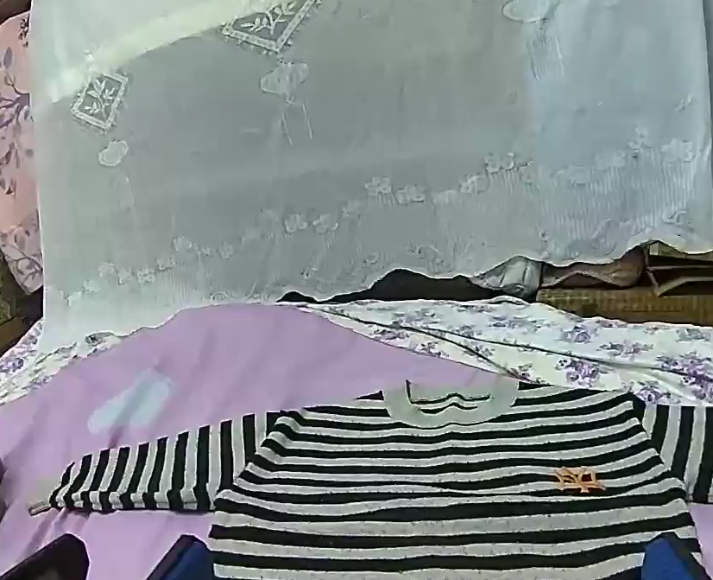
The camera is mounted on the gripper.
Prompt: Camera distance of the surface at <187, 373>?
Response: I'd estimate 30.8 inches.

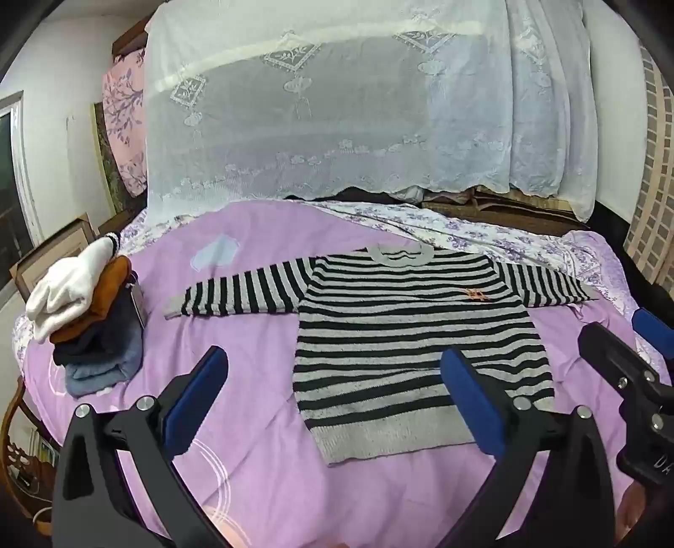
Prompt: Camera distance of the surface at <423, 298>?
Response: I'd estimate 17.8 inches.

